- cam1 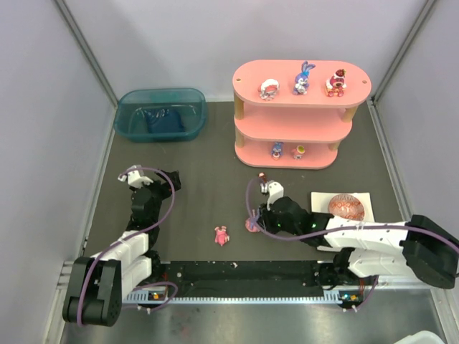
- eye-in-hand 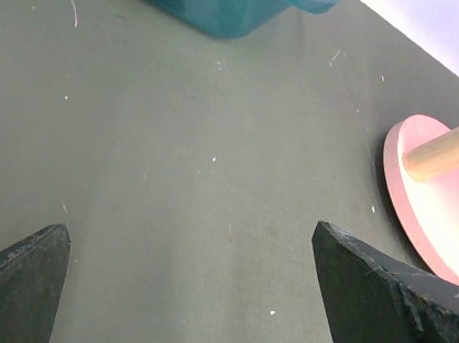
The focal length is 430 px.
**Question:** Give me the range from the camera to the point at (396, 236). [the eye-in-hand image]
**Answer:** About 39.1 centimeters

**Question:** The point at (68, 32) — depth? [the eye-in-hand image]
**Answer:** About 26.2 centimeters

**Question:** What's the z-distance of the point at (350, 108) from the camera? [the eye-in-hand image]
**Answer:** About 43.2 centimeters

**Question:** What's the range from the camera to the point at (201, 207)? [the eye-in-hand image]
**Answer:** About 27.0 centimeters

